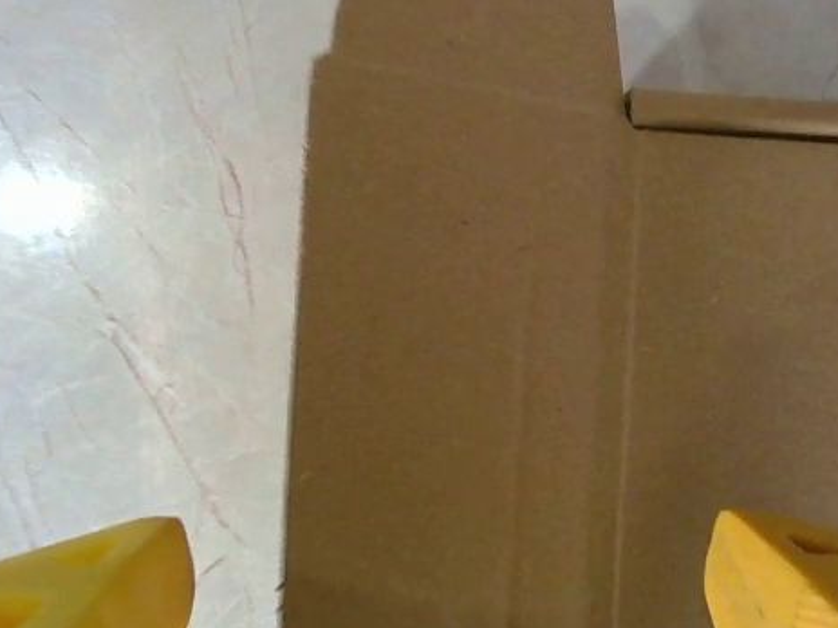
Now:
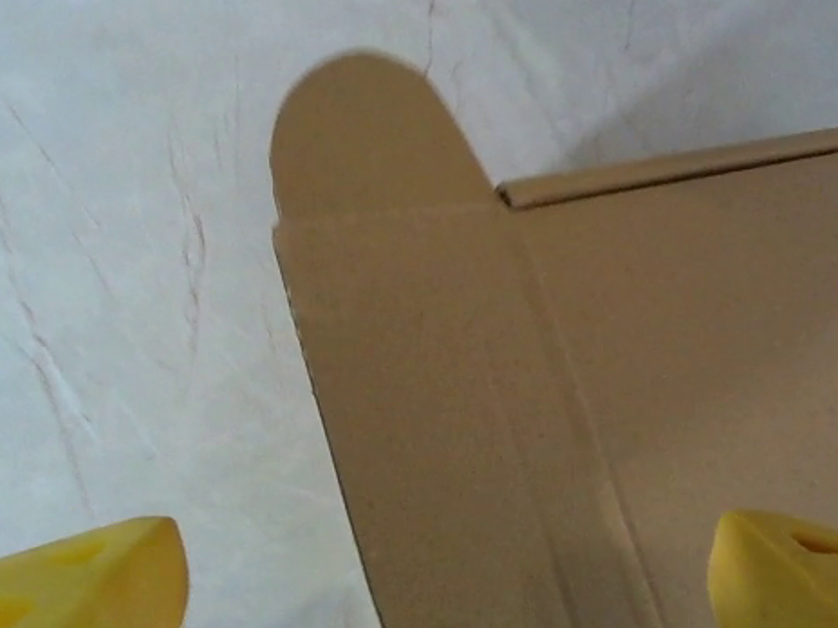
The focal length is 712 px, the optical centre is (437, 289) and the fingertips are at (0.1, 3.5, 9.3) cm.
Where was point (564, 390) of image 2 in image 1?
[608, 366]
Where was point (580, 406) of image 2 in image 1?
[621, 394]
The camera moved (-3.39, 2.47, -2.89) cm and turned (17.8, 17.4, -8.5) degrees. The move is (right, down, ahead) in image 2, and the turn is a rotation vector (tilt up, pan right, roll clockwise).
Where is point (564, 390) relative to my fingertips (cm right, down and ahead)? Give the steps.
Same point in image 1: (608, 366)
Lens distortion: small
Corrected for the turn = (608, 366) rotated by (-17.8, -17.4, 8.5) degrees = (361, 612)
Disparity in y = 612 - 390 = 222 px
Pixels from centre = 612 - 289 = 323 px
Depth = (focal length * move down - pixels from centre * move ahead) / disparity = (712 * 2.47 - 323 * (-2.89)) / 222 = (1758.64 - (-933.47)) / 222 = 2692.11 / 222 = 12.1 cm
Right of the camera = (x - centre x) * depth / focal length = (564 - 437) * 12.1 / 712 = 2.2 cm
Down from the camera = (y - centre y) * depth / focal length = (390 - 289) * 12.1 / 712 = 1.7 cm
From the fingertips = (right, down, depth) - fingertips = (2.2, 1.7, 12.1) - (0.1, 3.5, 9.3) = (2.1, -1.8, 2.8) cm
Between the fingers? no
